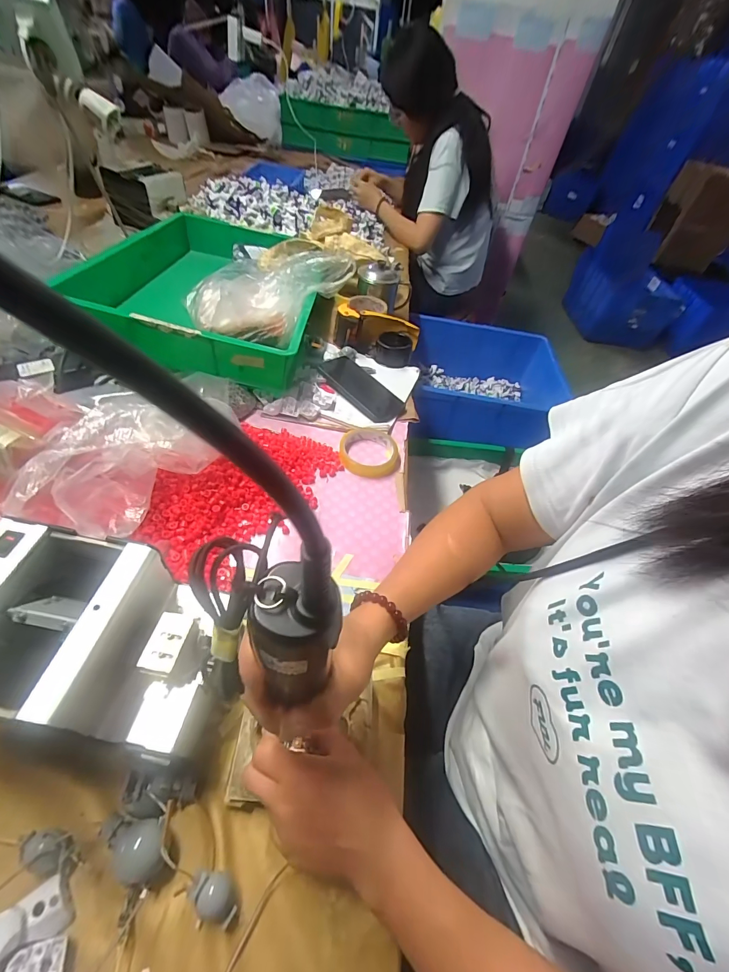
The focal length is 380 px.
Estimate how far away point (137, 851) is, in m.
0.264
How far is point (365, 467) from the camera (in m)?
0.568
